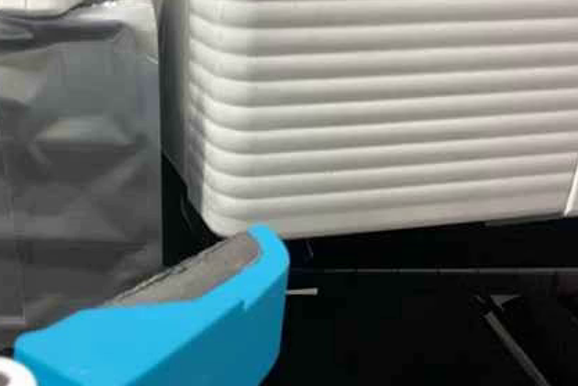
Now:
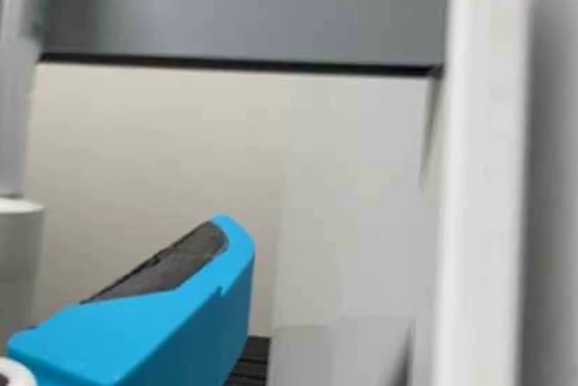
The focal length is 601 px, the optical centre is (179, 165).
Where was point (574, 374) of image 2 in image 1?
out of view
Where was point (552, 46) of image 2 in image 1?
out of view
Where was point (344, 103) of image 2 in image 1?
out of view
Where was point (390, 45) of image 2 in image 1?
out of view
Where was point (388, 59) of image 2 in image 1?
out of view
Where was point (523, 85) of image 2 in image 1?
out of view
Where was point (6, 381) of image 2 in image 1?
on the gripper
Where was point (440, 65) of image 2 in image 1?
out of view
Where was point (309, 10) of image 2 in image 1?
out of view
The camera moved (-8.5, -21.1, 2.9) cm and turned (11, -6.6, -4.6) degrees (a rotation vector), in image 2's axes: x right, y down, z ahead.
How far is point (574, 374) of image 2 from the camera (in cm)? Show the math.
Match in image 1: out of view, so can't triangulate
Depth by eye: about 17.8 cm
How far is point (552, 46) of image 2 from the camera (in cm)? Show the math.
Match in image 1: out of view, so can't triangulate
Depth by eye: about 19.2 cm
